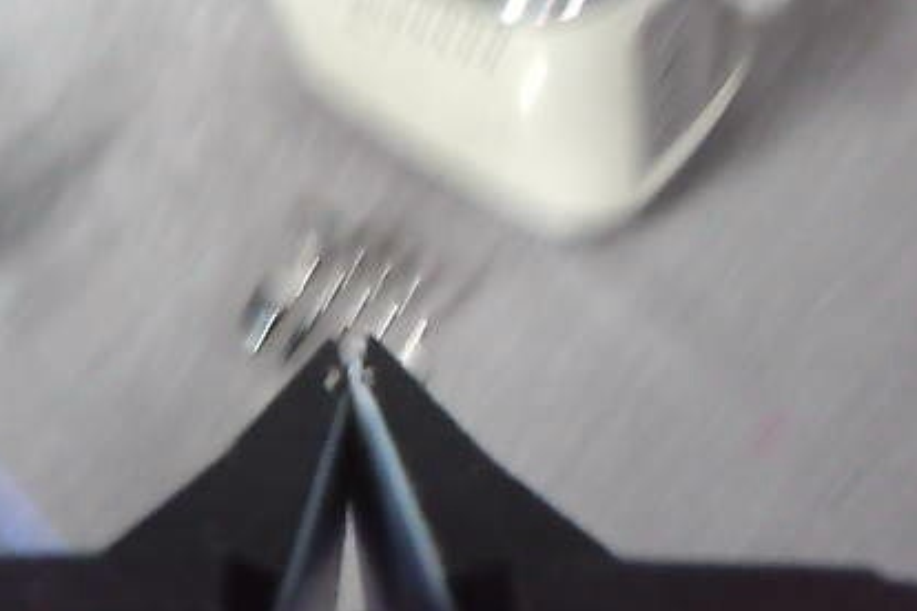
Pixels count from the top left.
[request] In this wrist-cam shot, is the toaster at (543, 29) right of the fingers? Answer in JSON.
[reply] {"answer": true}
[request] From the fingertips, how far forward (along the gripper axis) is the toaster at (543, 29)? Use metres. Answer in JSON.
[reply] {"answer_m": 0.280}
